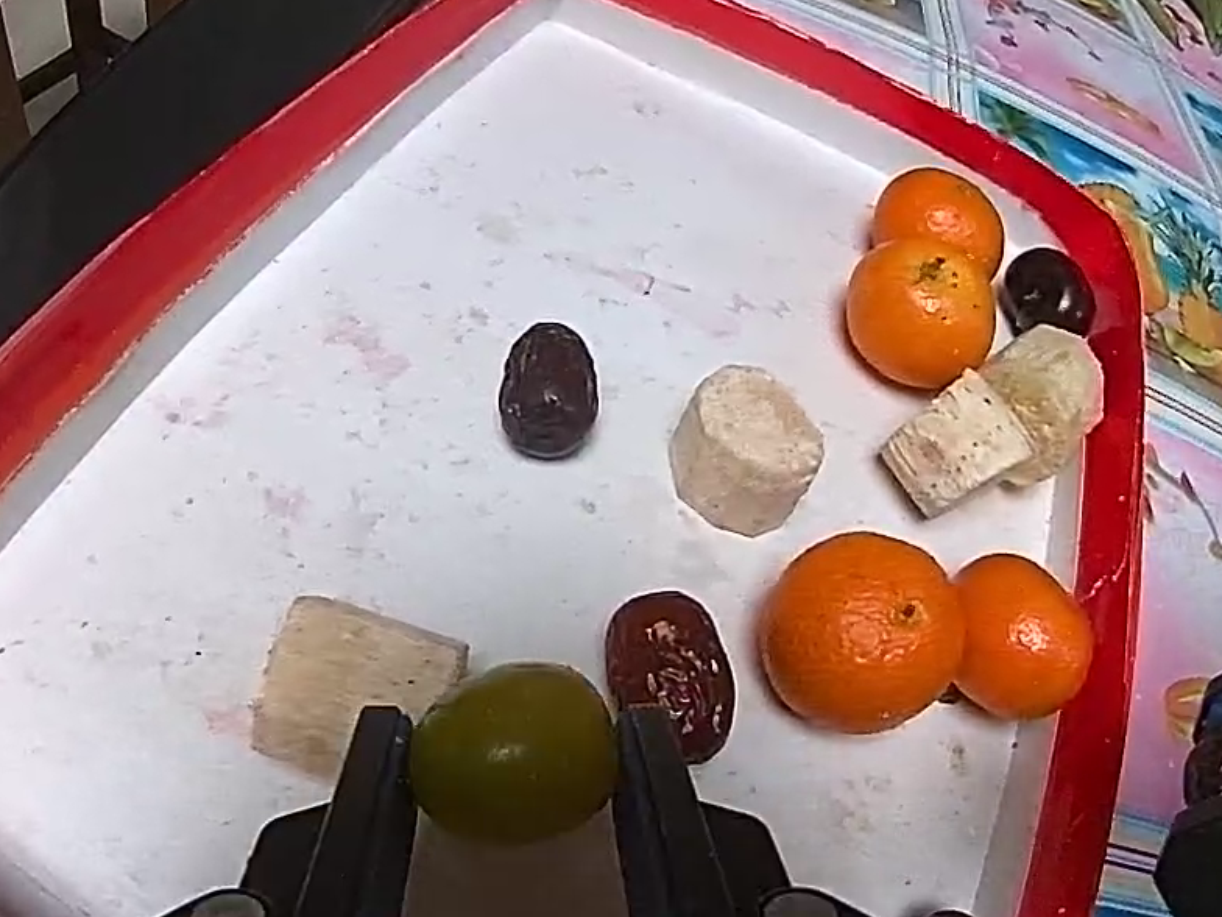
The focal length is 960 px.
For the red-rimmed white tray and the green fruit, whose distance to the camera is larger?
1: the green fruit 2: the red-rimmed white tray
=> 2
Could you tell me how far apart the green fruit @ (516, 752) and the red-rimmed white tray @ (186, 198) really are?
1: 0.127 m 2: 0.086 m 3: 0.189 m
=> 1
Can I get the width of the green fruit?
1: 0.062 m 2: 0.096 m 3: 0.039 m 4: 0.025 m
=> 4
